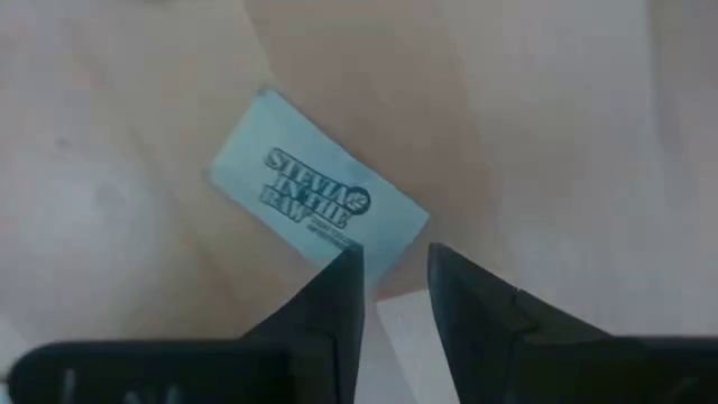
Which has more distance from the camera: the point at [163, 214] or the point at [701, 355]?
A) the point at [163, 214] B) the point at [701, 355]

A) the point at [163, 214]

How far back from the lens is the Stevia packet at [320, 196]?
A) 111 millimeters B) 47 millimeters C) 73 millimeters D) 171 millimeters

A) 111 millimeters

Compare the depth of the point at [383, 380] and the point at [629, 155]; which is closer to the camera?
A) the point at [629, 155] B) the point at [383, 380]

A) the point at [629, 155]

Could you check if the point at [169, 304] is closer to the camera than 300 millimeters?
A) No B) Yes

B) Yes

Give the depth of the point at [359, 40] relative to the camera.
A) 52 millimeters B) 94 millimeters

B) 94 millimeters

